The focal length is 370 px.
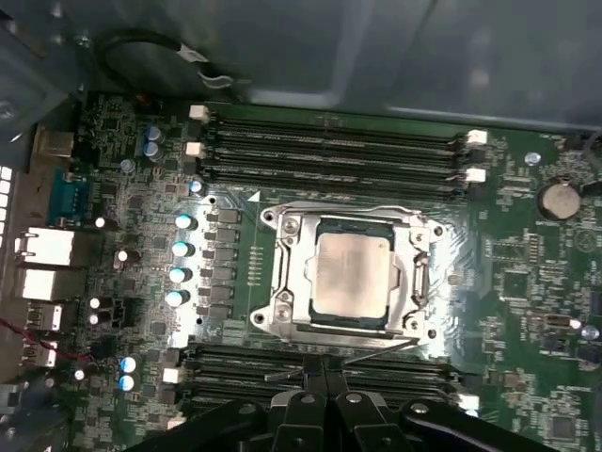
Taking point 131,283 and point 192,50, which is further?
point 131,283

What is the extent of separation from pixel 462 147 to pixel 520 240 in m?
0.062

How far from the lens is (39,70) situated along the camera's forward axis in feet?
0.474

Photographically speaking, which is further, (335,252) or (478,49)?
(335,252)

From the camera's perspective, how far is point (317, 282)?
0.197 m

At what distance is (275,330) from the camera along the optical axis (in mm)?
200

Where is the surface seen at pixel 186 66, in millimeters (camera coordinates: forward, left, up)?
(180, 54, 79)

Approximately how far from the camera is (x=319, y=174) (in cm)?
20.8

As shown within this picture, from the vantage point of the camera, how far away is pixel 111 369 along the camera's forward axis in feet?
0.652

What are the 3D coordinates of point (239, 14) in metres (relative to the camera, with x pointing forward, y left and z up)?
(0.142, 0.023, 0.082)

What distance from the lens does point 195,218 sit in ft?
0.675

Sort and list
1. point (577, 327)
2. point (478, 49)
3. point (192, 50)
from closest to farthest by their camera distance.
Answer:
1. point (478, 49)
2. point (192, 50)
3. point (577, 327)

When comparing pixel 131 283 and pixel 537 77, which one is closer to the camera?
pixel 537 77

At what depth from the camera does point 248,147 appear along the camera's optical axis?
8.14 inches

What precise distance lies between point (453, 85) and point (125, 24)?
147 mm

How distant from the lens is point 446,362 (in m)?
0.201

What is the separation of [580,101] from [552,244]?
76 mm

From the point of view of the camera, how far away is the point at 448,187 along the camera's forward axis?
0.676 feet

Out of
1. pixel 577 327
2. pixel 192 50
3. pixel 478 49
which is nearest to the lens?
pixel 478 49

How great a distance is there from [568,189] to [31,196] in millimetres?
281

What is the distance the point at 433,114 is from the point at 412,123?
0.039 feet

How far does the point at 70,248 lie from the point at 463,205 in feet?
0.671

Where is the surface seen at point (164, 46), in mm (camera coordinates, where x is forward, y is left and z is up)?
(161, 58, 80)
